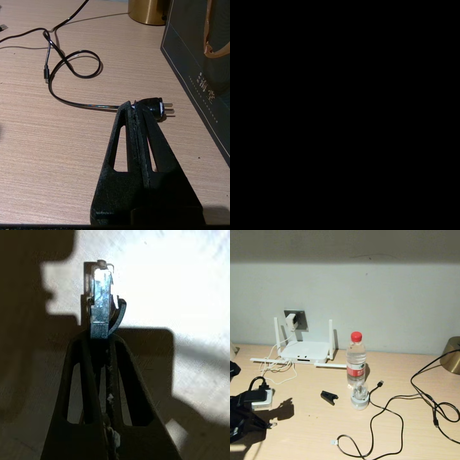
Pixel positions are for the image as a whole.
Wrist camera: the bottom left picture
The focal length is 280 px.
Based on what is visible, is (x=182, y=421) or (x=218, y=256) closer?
(x=218, y=256)

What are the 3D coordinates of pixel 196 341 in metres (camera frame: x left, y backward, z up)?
(-0.035, -0.129, 0.002)

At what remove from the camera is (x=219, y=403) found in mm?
140

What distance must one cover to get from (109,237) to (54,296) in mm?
32

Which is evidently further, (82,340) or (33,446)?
(33,446)

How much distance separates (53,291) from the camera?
0.116 m

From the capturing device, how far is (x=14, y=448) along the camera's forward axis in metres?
0.141

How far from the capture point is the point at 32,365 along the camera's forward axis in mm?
126

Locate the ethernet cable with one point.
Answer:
(100, 298)

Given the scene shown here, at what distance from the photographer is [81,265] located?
0.372 feet

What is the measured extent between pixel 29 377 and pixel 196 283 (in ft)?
0.276

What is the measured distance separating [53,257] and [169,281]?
4.8cm

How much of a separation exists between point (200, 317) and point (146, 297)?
25 mm

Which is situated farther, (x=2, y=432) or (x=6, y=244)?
(x=2, y=432)

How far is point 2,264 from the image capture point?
0.110 metres

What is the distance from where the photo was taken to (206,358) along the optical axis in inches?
5.20

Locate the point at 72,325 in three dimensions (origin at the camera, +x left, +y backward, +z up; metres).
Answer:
(0.019, -0.122, 0.009)

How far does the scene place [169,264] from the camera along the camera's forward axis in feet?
0.382
